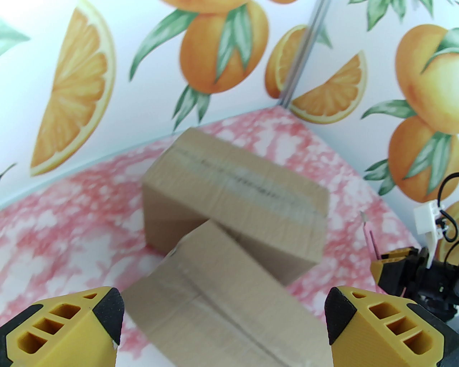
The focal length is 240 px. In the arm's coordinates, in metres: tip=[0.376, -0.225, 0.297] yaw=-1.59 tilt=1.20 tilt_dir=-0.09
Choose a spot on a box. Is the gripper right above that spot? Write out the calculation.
Box: pixel (273, 210)
Where the gripper would land: (187, 328)
Gap right in the image ≈ 0.096 m
Gap up in the image ≈ 0.136 m
Image right, in the arm's axes = (cos(yaw), sin(yaw)) = (cos(-1.59), sin(-1.59)) = (-0.019, -1.000)
Image up, in the arm's axes = (-sin(yaw), cos(yaw)) = (1.000, -0.019)
Move = gap right × image right + gap up × image up = 0.096 × (-0.019, -1.000) + 0.136 × (1.000, -0.019) = (0.134, -0.099) m
Goal = tip + move = (0.376, -0.225) + (0.134, -0.099) = (0.510, -0.324) m
Distance to move = √(0.134² + (-0.099)²) = 0.167 m
Lined up (within 0.02 m)? 0.167 ≥ 0.02, so no
